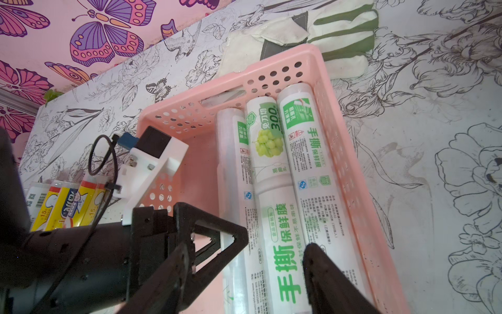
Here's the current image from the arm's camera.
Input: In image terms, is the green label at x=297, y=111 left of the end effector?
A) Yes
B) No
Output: B) No
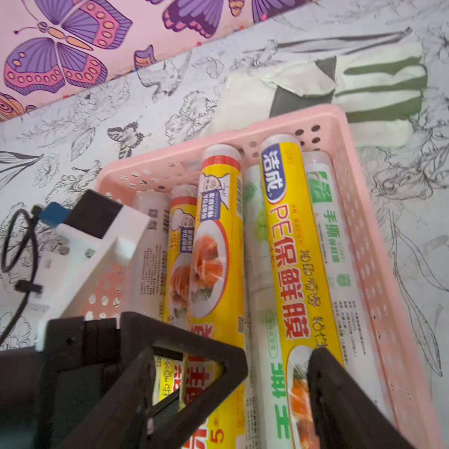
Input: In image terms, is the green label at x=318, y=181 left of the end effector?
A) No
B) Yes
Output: A) No
